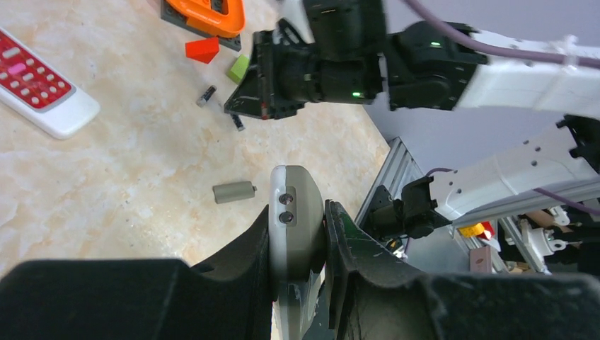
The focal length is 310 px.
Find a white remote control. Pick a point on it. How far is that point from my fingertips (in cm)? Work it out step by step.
Where the fingertips would meet: at (305, 209), depth: about 14.9 cm
White remote control: at (38, 92), depth: about 28.3 cm
Forward = object depth - fingertip depth = 28.3 - 14.9 = 13.4 cm
Right of the fingertips: about -24.9 cm
Down from the fingertips: about -9.2 cm
Total distance = sqrt(forward^2 + right^2 + down^2) = sqrt(13.4^2 + (-24.9)^2 + (-9.2)^2) = 29.7 cm
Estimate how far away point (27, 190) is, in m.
0.267
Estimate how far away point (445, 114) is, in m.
0.747
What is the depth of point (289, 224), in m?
0.109
